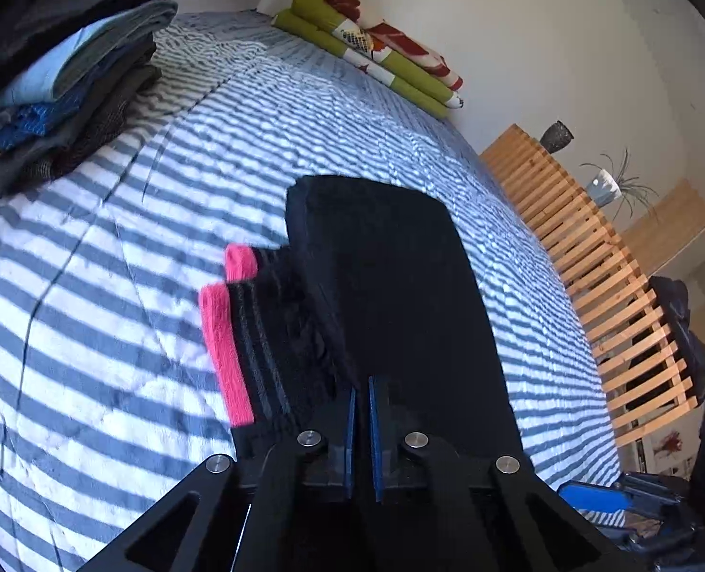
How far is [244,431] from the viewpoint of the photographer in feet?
0.383

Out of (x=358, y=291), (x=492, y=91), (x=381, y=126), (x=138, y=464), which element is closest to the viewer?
(x=138, y=464)

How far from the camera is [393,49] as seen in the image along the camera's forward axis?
96.6 centimetres

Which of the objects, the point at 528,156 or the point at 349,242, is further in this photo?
the point at 528,156

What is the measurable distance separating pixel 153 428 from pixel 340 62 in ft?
4.113

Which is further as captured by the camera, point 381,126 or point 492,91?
point 492,91

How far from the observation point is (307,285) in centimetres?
15.8

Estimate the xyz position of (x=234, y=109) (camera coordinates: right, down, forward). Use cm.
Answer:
(-13.4, -20.0, 27.2)

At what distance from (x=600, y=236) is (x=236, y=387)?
1.111 metres

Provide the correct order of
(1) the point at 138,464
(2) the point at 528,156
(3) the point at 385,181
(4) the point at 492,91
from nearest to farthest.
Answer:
(1) the point at 138,464 < (3) the point at 385,181 < (2) the point at 528,156 < (4) the point at 492,91

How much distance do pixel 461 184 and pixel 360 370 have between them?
585mm

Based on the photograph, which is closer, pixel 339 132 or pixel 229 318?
pixel 229 318

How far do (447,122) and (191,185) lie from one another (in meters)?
1.647

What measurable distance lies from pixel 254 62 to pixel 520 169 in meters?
1.189

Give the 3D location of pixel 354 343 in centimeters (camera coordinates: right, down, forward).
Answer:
(0.1, 2.9, 14.6)

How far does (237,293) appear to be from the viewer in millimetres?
146

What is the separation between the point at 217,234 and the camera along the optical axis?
0.175 m

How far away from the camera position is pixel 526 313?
0.401 meters

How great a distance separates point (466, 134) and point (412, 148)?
1.448 metres

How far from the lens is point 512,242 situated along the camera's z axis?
59.0cm

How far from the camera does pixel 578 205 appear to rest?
0.839 m

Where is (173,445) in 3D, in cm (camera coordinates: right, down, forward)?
(-8.0, 6.9, 9.9)

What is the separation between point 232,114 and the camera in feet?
0.861
